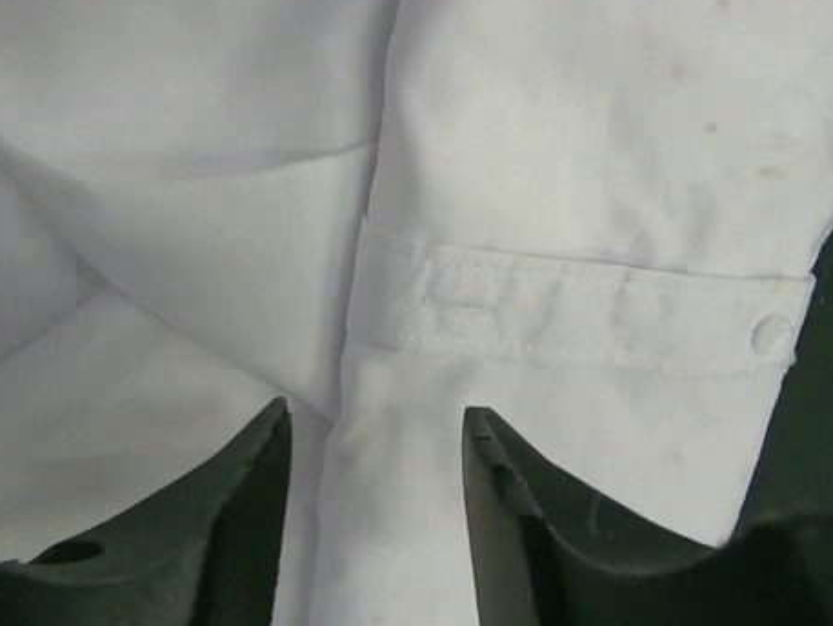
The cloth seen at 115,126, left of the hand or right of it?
left
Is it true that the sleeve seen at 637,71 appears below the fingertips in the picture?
no
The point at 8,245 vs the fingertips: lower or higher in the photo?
higher
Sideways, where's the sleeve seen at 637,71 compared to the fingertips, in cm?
right: 5.6 cm
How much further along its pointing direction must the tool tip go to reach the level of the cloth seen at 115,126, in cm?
4.8 cm
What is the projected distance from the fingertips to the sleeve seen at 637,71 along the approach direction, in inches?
2.4 in
